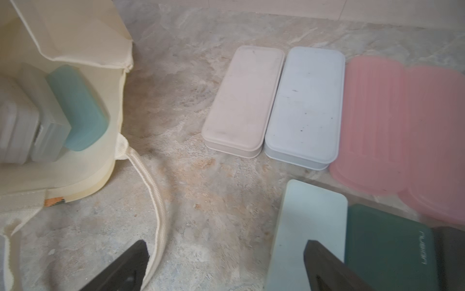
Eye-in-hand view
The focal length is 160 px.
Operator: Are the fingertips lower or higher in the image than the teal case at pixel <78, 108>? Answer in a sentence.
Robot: The fingertips are lower in the image.
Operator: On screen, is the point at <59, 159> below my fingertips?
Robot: No.
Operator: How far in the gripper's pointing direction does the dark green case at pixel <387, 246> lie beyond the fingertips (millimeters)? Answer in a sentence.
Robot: The fingertips would draw even with the dark green case at pixel <387, 246> after a forward move of 44 millimeters.
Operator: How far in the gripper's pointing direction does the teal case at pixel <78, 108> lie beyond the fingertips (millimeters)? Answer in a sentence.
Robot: The fingertips would draw even with the teal case at pixel <78, 108> after a forward move of 203 millimeters.
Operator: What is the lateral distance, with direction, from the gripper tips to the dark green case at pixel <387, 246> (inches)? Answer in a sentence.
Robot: The sideways correction needed to align the end effector with the dark green case at pixel <387, 246> is 6.2 inches right.
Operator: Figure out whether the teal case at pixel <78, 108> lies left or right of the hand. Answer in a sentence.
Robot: Aligning the TCP with the teal case at pixel <78, 108> requires a shift to the left.
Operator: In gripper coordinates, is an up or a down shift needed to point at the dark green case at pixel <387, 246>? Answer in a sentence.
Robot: In the gripper's frame, the vertical direction toward the dark green case at pixel <387, 246> is down.
